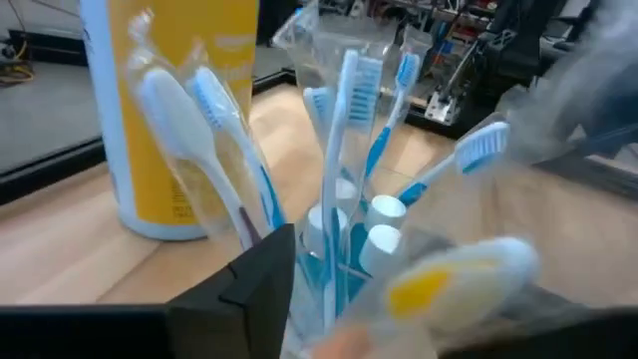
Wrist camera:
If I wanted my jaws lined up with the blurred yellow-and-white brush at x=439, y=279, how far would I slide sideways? 2.0 cm right.
